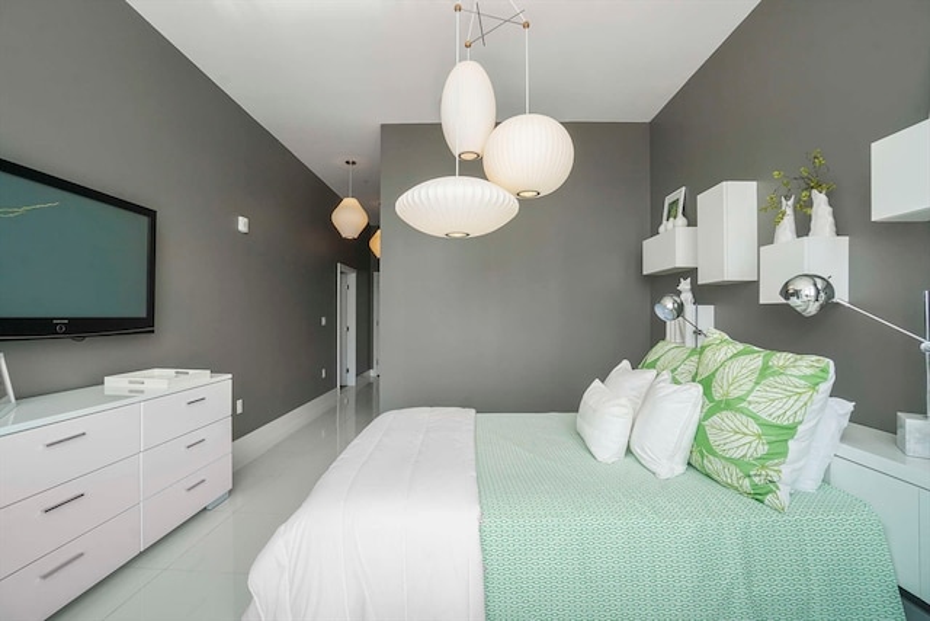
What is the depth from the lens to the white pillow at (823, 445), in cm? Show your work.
Edges: (844, 399), (803, 492)
Real size across the line of sight ≈ 35.3 cm
Size in pixels = sqrt((844 - 803)^2 + (492 - 399)^2) = 102 px
Focal length ≈ 400 px
Distance from the camera = focal length * real size / size in pixels = 400 * 35.3 / 102 = 138.4 cm
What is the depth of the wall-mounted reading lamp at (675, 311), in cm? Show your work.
Edges: (669, 294), (698, 336)
Real size across the line of sight ≈ 29.9 cm
Size in pixels = sqrt((698 - 669)^2 + (336 - 294)^2) = 51 px
Distance from the camera = focal length * real size / size in pixels = 400 * 29.9 / 51 = 234.5 cm
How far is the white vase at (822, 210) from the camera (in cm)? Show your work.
Edges: (823, 191), (820, 237)
Real size across the line of sight ≈ 18.7 cm
Size in pixels = sqrt((823 - 820)^2 + (237 - 191)^2) = 46 px
Distance from the camera = focal length * real size / size in pixels = 400 * 18.7 / 46 = 162.6 cm
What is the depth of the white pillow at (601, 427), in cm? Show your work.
Edges: (598, 380), (598, 461)
Real size across the line of sight ≈ 34.1 cm
Size in pixels = 461 - 380 = 81 px
Distance from the camera = focal length * real size / size in pixels = 400 * 34.1 / 81 = 168.4 cm
